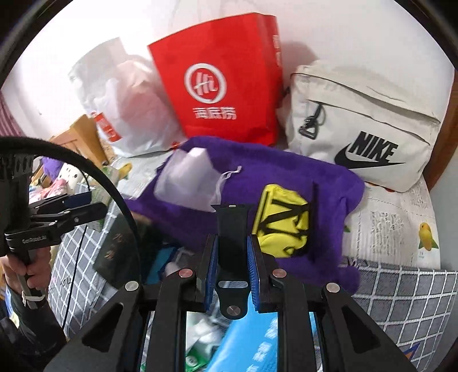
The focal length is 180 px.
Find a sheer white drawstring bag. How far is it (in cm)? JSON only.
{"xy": [189, 177], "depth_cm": 28.2}
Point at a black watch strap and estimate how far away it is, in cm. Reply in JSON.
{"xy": [232, 229], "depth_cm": 12.3}
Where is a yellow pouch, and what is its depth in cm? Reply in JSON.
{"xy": [283, 223], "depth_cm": 22.9}
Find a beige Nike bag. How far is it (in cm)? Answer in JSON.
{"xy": [363, 126], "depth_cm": 20.6}
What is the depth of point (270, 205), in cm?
25.2
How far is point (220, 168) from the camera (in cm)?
34.2
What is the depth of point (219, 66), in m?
0.232
